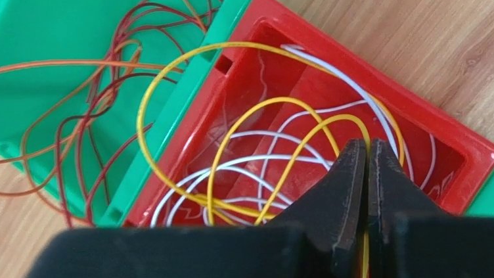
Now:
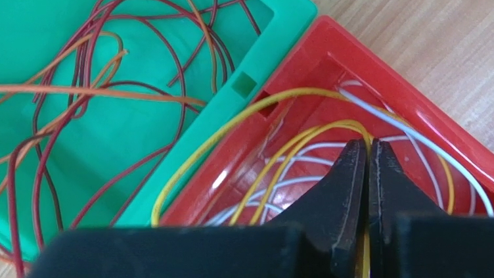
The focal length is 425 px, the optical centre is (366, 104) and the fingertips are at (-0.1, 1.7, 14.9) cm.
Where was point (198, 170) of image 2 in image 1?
[178, 128]
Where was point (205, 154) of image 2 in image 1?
[183, 115]
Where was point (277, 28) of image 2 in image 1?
[226, 8]
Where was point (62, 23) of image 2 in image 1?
[99, 38]
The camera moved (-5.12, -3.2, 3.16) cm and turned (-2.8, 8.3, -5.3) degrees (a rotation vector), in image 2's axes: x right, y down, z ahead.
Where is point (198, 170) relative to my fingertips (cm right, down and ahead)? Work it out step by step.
In image 1: (178, 128)
Lens distortion: small
Corrected for the turn = (178, 128) rotated by (2.8, -8.3, 5.3) degrees = (98, 86)
Parallax in x = 98 - 198 = -100 px
Pixels from centre = 98 - 366 = -268 px
Depth = (focal length * move right - pixels from centre * move ahead) / parallax = (425 * (-5.12) - (-268) * 3.16) / (-100) = (-2176 - (-846.88)) / (-100) = -1329.12 / (-100) = 13.3 cm
Right of the camera = (x - centre x) * depth / focal length = (198 - 366) * 13.3 / 425 = -5.3 cm
Down from the camera = (y - centre y) * depth / focal length = (170 - 104) * 13.3 / 425 = 2.1 cm
From the fingertips = (right, down, depth) - fingertips = (-5.3, 2.1, 13.3) - (-0.1, 1.7, 14.9) = (-5.2, 0.4, -1.6) cm
Between the fingers? no
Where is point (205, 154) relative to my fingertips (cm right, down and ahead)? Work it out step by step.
In image 1: (183, 115)
Lens distortion: small
Corrected for the turn = (183, 115) rotated by (2.8, -8.3, 5.3) degrees = (105, 73)
Parallax in x = 105 - 205 = -100 px
Pixels from centre = 105 - 366 = -261 px
Depth = (focal length * move right - pixels from centre * move ahead) / parallax = (425 * (-5.12) - (-261) * 3.16) / (-100) = (-2176 - (-824.76)) / (-100) = -1351.24 / (-100) = 13.5 cm
Right of the camera = (x - centre x) * depth / focal length = (205 - 366) * 13.5 / 425 = -5.1 cm
Down from the camera = (y - centre y) * depth / focal length = (154 - 104) * 13.5 / 425 = 1.6 cm
From the fingertips = (right, down, depth) - fingertips = (-5.1, 1.6, 13.5) - (-0.1, 1.7, 14.9) = (-5.0, -0.1, -1.4) cm
Between the fingers? no
